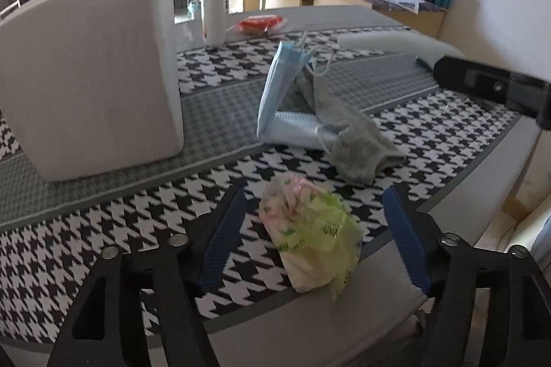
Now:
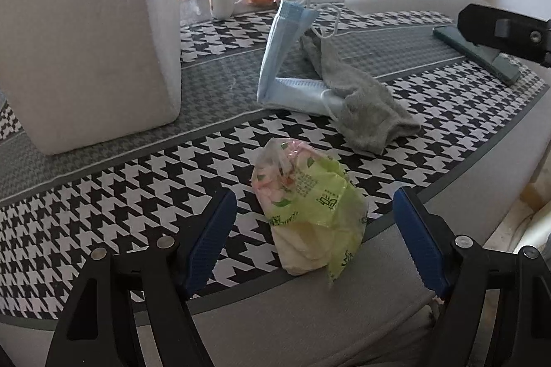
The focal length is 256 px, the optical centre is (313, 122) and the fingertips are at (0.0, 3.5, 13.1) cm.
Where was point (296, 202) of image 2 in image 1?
[301, 231]
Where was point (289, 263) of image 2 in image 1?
[297, 283]
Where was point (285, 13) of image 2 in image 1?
[284, 57]
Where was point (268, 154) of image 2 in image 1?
[273, 189]
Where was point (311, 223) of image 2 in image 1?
[316, 249]
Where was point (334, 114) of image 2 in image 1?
[328, 148]
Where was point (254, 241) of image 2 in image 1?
[264, 265]
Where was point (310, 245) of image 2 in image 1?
[315, 267]
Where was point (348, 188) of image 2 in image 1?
[347, 219]
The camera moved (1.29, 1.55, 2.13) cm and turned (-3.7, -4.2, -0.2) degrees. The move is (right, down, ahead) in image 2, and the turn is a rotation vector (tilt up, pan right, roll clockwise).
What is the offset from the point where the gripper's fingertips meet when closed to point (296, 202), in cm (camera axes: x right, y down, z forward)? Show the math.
Match in image 1: (301, 231)
Lens distortion: small
Corrected for the turn = (301, 231) rotated by (3.7, 4.2, 0.2) degrees = (320, 212)
Parallax in x = 320 - 296 = 24 px
Pixels from centre = 320 - 313 = 7 px
Depth = (focal length * move right - pixels from centre * move ahead) / parallax = (256 * 1.29 - 7 * 2.13) / 24 = (330.24 - 14.91) / 24 = 315.33 / 24 = 13.1 cm
Right of the camera: about -0.9 cm
Down from the camera: about 4.3 cm
From the fingertips = (right, down, depth) - fingertips = (-0.9, 4.3, 13.1) - (0.0, 3.5, 13.1) = (-0.9, 0.8, 0.0) cm
Between the fingers? yes
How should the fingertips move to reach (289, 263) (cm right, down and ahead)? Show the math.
Match in image 1: (297, 283)
Lens distortion: noticeable, but triangulation still works here
Corrected for the turn = (297, 283) rotated by (3.7, 4.2, 0.2) degrees = (316, 260)
Parallax in x = 316 - 289 = 27 px
Pixels from centre = 316 - 313 = 3 px
Depth = (focal length * move right - pixels from centre * move ahead) / parallax = (256 * 1.29 - 3 * 2.13) / 27 = (330.24 - 6.39) / 27 = 323.85 / 27 = 12.0 cm
Right of the camera: about -1.3 cm
Down from the camera: about 7.5 cm
From the fingertips = (right, down, depth) - fingertips = (-1.3, 7.5, 12.0) - (0.0, 3.5, 13.1) = (-1.3, 4.0, -1.1) cm
Between the fingers? no
